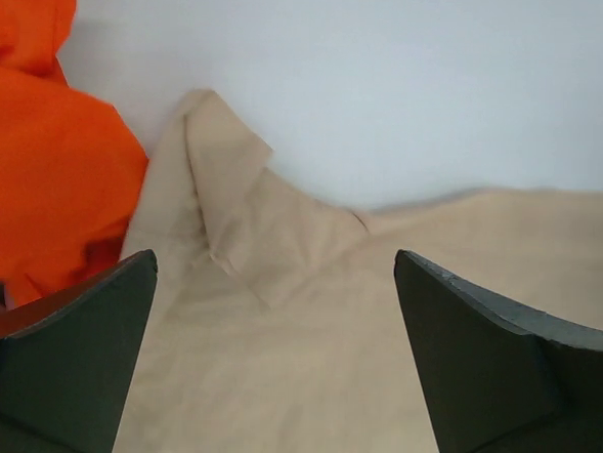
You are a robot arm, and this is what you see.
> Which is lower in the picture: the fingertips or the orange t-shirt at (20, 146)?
the fingertips
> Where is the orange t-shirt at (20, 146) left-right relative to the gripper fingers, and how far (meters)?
left: 0.134
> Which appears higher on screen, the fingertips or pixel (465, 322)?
the fingertips
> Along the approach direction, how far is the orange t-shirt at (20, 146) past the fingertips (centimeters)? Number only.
8.4
